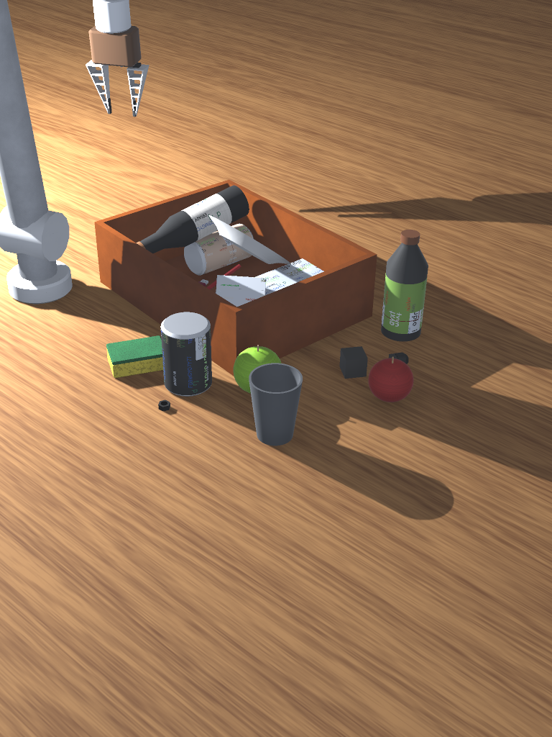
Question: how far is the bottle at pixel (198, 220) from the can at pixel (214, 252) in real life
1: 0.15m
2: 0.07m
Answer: 2: 0.07m

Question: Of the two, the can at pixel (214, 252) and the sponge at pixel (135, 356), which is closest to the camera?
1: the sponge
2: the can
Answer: 1: the sponge

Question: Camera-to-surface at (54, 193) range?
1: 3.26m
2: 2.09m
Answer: 2: 2.09m

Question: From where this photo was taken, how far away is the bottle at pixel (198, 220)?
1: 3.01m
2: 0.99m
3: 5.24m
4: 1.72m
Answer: 4: 1.72m

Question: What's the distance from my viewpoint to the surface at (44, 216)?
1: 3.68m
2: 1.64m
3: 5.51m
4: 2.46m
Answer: 2: 1.64m

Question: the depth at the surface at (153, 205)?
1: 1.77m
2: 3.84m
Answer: 1: 1.77m

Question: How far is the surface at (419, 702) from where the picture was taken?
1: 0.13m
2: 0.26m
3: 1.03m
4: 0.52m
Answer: 3: 1.03m

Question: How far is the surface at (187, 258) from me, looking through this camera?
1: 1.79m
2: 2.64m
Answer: 1: 1.79m

